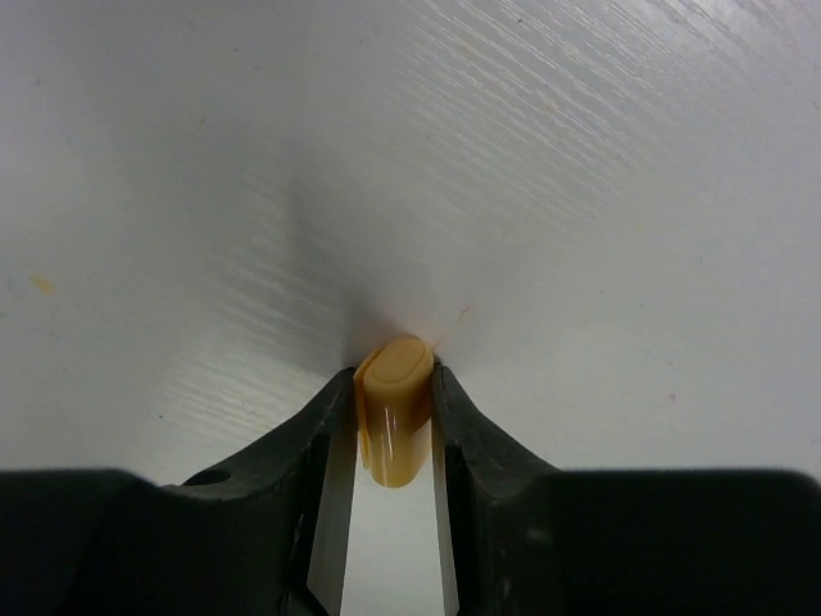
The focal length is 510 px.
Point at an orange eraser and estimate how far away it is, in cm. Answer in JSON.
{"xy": [394, 408], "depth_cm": 13.3}
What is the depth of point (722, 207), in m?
0.128
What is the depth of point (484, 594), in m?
0.060
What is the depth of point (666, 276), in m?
0.140
